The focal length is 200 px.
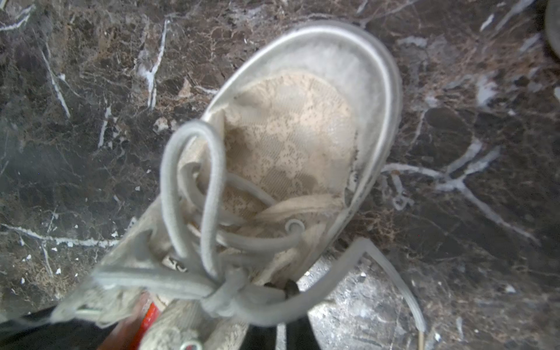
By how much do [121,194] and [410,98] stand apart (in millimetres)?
244

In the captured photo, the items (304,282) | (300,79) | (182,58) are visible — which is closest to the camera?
(300,79)

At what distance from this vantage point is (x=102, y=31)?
0.190 meters

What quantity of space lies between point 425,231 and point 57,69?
36.4cm

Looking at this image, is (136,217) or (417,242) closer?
(417,242)

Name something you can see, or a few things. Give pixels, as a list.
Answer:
- grey lace knot (223, 290)

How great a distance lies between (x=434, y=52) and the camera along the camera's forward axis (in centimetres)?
11.3

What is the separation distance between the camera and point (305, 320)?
0.230ft

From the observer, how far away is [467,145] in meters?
0.110

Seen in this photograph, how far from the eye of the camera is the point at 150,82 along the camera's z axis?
0.174 metres

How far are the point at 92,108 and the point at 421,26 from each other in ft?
0.921

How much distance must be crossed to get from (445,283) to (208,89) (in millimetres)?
201

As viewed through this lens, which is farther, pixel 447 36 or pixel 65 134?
pixel 65 134

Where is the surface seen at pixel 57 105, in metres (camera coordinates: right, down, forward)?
(-0.236, -0.075, 0.211)

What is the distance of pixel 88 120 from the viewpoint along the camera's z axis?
198mm

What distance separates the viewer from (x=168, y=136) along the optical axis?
0.169m

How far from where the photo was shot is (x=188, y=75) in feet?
0.532

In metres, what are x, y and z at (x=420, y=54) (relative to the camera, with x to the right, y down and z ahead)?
(0.084, -0.069, 0.115)
